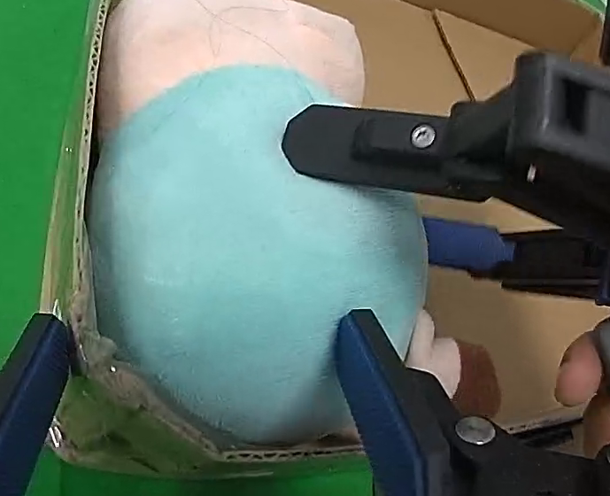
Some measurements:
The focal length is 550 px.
Q1. Tell me how far into the scene the spot at pixel (x=381, y=234) sits, measured from the camera. I need it in millimetres.
A1. Measured from the camera, the spot at pixel (x=381, y=234) is 136 mm away.

Q2. So how far away from us is the spot at pixel (x=244, y=437) in this picture, in millimetres?
A2. Measured from the camera, the spot at pixel (x=244, y=437) is 130 mm away.

Q3. Which is more close to camera, the spot at pixel (x=304, y=145) or the spot at pixel (x=129, y=16)?
A3. Weighing the spot at pixel (x=304, y=145) against the spot at pixel (x=129, y=16) for camera distance, the nearer is the spot at pixel (x=304, y=145).

Q4. Distance of the spot at pixel (x=170, y=396) from the lens, in millimetres?
A4. Looking through the camera, the spot at pixel (x=170, y=396) is about 124 mm away.

Q5. Measure how far the spot at pixel (x=381, y=234) and the spot at pixel (x=129, y=16) are from each other. I need it in millimetres.
A5. The distance of the spot at pixel (x=381, y=234) from the spot at pixel (x=129, y=16) is about 112 mm.

Q6. Let me know the depth of the spot at pixel (x=495, y=27). I need it in millimetres.
A6. Measured from the camera, the spot at pixel (x=495, y=27) is 455 mm away.

Q7. What is the depth value of the spot at pixel (x=325, y=279), in millimetres?
A7. Seen from the camera, the spot at pixel (x=325, y=279) lies at a depth of 128 mm.

